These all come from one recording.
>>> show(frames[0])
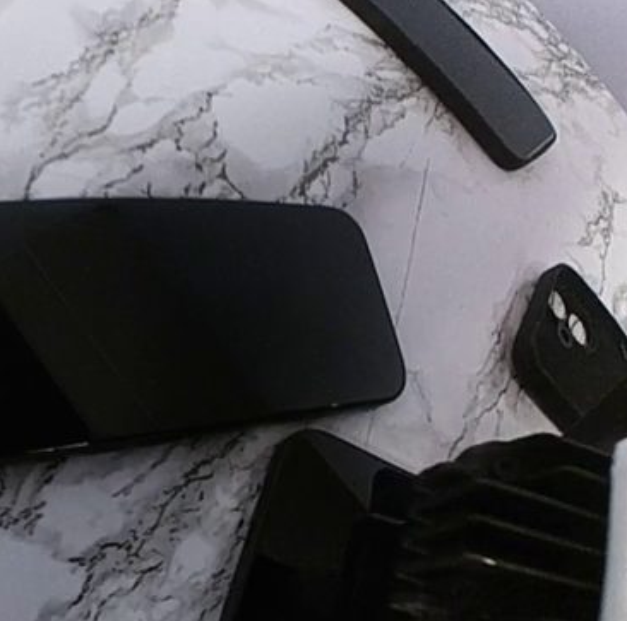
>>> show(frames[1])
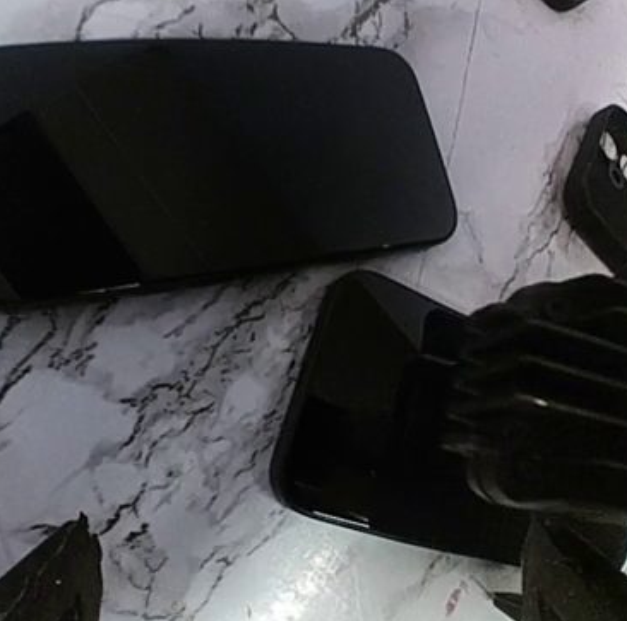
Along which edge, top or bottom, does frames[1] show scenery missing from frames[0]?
bottom

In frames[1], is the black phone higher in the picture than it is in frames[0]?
yes

